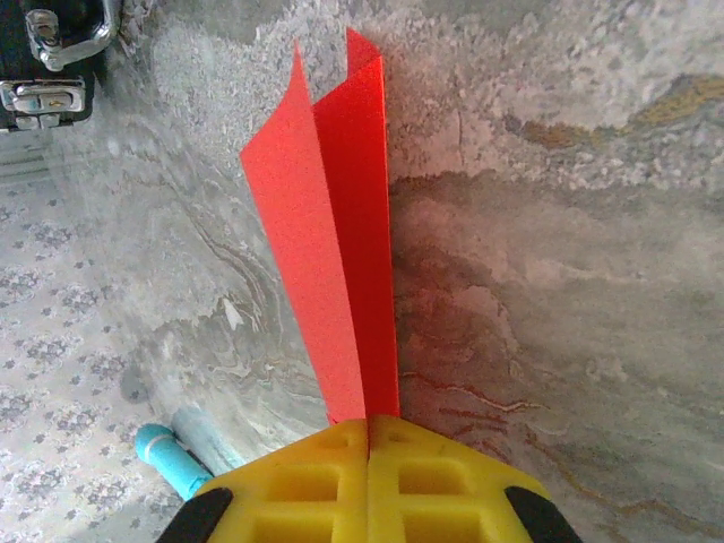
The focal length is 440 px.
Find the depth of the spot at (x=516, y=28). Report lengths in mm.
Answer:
Approximately 74 millimetres
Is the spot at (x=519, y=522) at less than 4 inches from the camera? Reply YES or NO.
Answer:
YES
